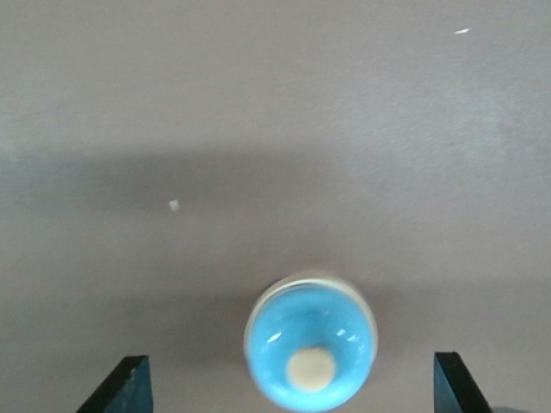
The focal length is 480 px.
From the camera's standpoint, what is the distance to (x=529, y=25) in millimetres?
219

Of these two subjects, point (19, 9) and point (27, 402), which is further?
point (27, 402)

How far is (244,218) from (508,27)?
15.9 centimetres

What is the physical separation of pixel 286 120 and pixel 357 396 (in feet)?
0.475

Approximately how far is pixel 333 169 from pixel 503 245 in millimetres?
93

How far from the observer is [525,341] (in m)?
0.236

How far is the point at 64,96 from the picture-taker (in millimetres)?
243

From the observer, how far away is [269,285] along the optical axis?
0.804 feet

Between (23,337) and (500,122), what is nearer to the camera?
(500,122)

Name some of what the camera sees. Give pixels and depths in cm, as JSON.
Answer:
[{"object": "loose bell", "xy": [311, 343], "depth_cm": 20.7}]

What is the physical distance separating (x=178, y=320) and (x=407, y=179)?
0.441 feet

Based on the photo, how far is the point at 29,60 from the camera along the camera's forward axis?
0.796 feet

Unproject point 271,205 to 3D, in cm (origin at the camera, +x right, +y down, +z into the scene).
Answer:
(-0.1, 0.0, 24.0)

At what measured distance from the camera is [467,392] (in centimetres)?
12.0

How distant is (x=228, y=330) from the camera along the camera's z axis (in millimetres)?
249

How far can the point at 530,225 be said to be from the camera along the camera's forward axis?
0.229 m

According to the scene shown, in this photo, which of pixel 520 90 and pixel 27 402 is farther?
pixel 27 402

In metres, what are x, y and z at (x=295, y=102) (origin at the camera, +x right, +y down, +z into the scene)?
(0.010, -0.051, 0.233)
